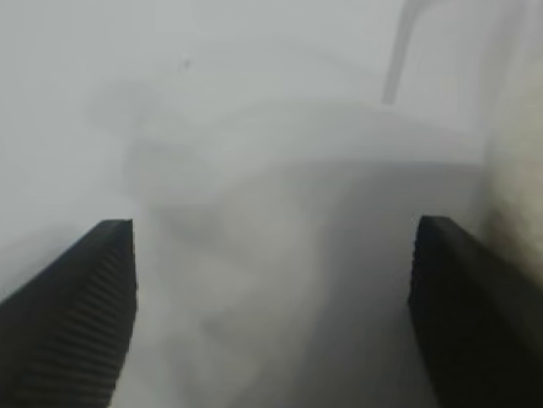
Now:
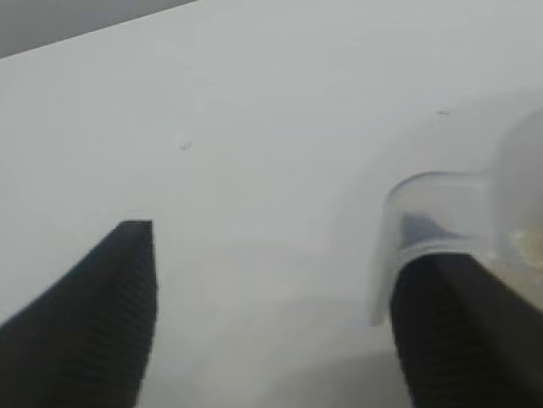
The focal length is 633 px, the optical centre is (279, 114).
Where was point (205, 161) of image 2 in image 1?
out of view
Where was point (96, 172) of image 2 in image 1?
out of view
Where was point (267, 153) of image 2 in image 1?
out of view
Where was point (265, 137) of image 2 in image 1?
out of view
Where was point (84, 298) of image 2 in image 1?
on the gripper
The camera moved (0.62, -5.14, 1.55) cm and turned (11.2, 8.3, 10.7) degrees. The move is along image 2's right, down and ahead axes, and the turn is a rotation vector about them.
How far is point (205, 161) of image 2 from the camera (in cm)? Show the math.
In image 1: out of view, so can't triangulate
Depth ≈ 24.7 cm
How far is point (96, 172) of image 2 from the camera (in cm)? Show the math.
In image 1: out of view, so can't triangulate
Depth ≈ 24.5 cm
